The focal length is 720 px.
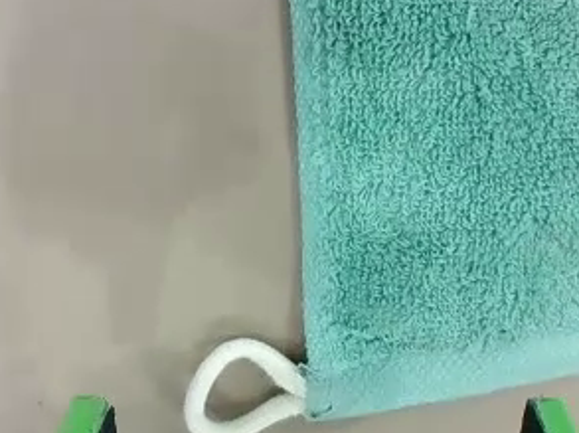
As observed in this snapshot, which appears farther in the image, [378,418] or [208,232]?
[378,418]

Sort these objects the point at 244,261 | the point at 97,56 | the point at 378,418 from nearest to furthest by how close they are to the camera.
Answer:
1. the point at 97,56
2. the point at 244,261
3. the point at 378,418

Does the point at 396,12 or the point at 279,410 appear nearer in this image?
the point at 396,12

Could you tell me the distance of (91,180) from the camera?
147mm

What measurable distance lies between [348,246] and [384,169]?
0.02m

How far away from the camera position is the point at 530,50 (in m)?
0.15

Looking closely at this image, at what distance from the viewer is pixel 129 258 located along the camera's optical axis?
15.5 centimetres

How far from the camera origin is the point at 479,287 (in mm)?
169

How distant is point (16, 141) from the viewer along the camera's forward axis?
14.2cm

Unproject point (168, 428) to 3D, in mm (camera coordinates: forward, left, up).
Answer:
(173, 30, -53)

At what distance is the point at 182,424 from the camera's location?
0.17m

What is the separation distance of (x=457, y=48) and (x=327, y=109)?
1.21 inches

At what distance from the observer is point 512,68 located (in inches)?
5.87

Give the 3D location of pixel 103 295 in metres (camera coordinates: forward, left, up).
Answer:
(0.158, 0.042, -0.018)

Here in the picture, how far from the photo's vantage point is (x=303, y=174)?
0.502 feet

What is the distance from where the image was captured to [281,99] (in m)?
0.15

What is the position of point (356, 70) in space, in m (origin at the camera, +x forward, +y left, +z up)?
(0.145, -0.014, 0.030)

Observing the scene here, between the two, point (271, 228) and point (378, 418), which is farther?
point (378, 418)

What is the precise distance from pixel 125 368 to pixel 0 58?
0.253ft

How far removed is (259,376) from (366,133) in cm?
6.5

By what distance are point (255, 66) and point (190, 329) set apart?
0.204 ft

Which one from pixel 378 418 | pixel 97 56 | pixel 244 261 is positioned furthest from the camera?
pixel 378 418
